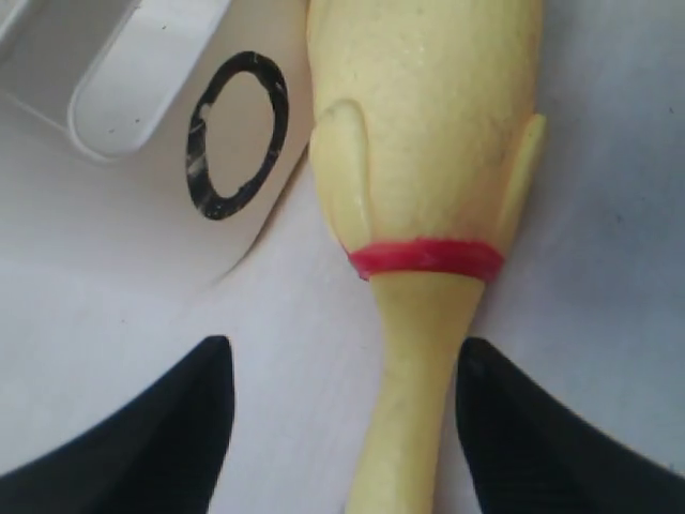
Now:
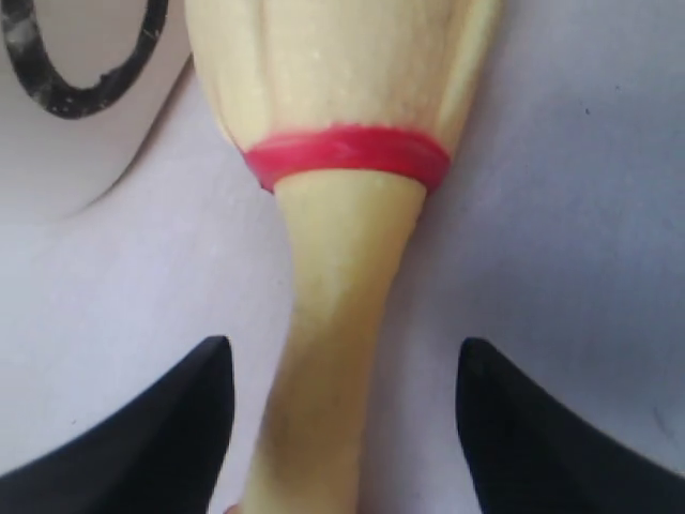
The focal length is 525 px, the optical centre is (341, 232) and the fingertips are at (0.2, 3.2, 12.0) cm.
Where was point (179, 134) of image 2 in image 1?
[289, 223]
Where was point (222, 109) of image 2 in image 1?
[334, 222]
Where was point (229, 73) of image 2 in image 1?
[342, 198]
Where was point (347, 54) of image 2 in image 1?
[426, 190]
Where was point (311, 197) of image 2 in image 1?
[399, 290]
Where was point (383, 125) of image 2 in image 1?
[453, 239]
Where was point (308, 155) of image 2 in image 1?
[398, 260]
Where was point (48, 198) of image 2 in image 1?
[193, 273]
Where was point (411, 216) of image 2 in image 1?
[473, 304]
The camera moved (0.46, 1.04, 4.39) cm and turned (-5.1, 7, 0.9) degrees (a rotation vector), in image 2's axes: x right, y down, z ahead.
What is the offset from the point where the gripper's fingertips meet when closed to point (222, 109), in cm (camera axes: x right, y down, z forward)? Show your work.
In image 1: (334, 222)
Lens distortion: small
Corrected for the turn = (334, 222) rotated by (5.1, -7, -0.9) degrees = (269, 175)
Disparity in y = 175 - 109 = 66 px
Pixels from centre = 175 - 232 = -57 px
Depth = (focal length * move down - pixels from centre * move ahead) / disparity = (525 * 1.04 - (-57) * 4.39) / 66 = (546 - (-250.23)) / 66 = 796.23 / 66 = 12.1 cm
Right of the camera = (x - centre x) * depth / focal length = (222 - 341) * 12.1 / 525 = -2.7 cm
Down from the camera = (y - centre y) * depth / focal length = (109 - 232) * 12.1 / 525 = -2.8 cm
From the fingertips = (right, down, depth) - fingertips = (-2.7, -2.8, 12.1) - (0.2, 3.2, 12.0) = (-2.9, -6.0, 0.1) cm
If I closed now, would that point be between the fingertips? no
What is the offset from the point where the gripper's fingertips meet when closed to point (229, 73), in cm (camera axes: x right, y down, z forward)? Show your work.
In image 1: (342, 198)
Lens distortion: small
Corrected for the turn = (342, 198) rotated by (5.1, -7, -0.9) degrees = (276, 151)
Disparity in y = 151 - 73 = 78 px
Pixels from centre = 151 - 232 = -81 px
Depth = (focal length * move down - pixels from centre * move ahead) / disparity = (525 * 1.04 - (-81) * 4.39) / 78 = (546 - (-355.59)) / 78 = 901.59 / 78 = 11.6 cm
Right of the camera = (x - centre x) * depth / focal length = (229 - 341) * 11.6 / 525 = -2.5 cm
Down from the camera = (y - centre y) * depth / focal length = (73 - 232) * 11.6 / 525 = -3.5 cm
From the fingertips = (right, down, depth) - fingertips = (-2.5, -3.5, 11.6) - (0.2, 3.2, 12.0) = (-2.7, -6.7, -0.4) cm
If I closed now, would that point be between the fingertips? no
